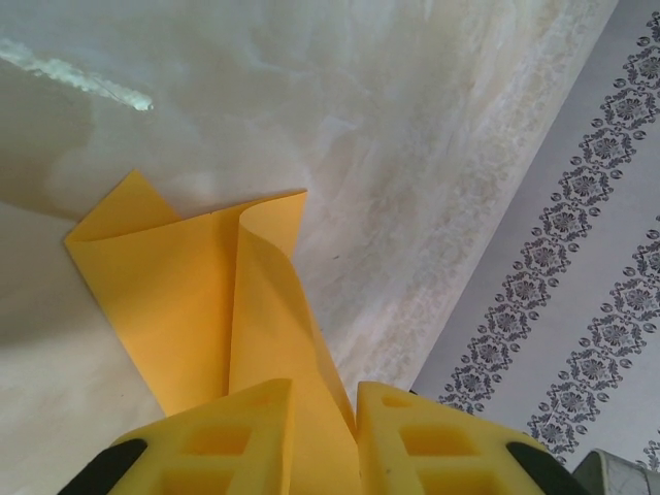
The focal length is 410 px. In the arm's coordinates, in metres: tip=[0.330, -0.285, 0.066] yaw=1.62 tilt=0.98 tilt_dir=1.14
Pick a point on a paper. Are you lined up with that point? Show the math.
Paper: pixel (200, 294)
Spot straight below the gripper: (192, 298)
Offset right in the picture ≈ 0.003 m
Offset up in the picture ≈ 0.000 m
Picture right, in the arm's axes = (cos(yaw), sin(yaw)) = (cos(1.62), sin(1.62)) = (-0.049, 0.999)
Picture up, in the arm's axes = (-sin(yaw), cos(yaw)) = (-0.999, -0.049)
Move = offset right * picture right + offset up * picture up = 0.003 * (-0.049, 0.999) + 0.000 * (-0.999, -0.049) = (0.000, 0.003) m
Goal = tip + move = (0.330, -0.285) + (0.000, 0.003) = (0.330, -0.282) m
Length of the move = sqrt(0.000^2 + 0.003^2) = 0.003 m
Lined up (within 0.02 m)? 0.003 < 0.02, so yes
